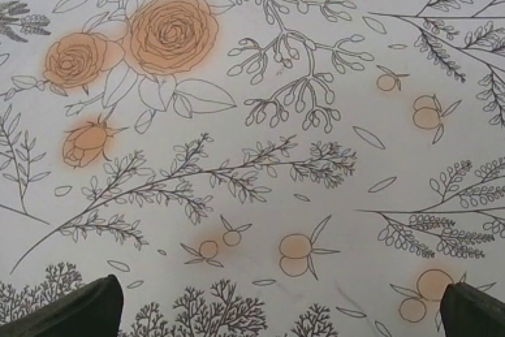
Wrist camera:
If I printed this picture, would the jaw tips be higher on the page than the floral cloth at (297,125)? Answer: no
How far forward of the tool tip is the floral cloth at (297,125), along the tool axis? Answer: 69 millimeters
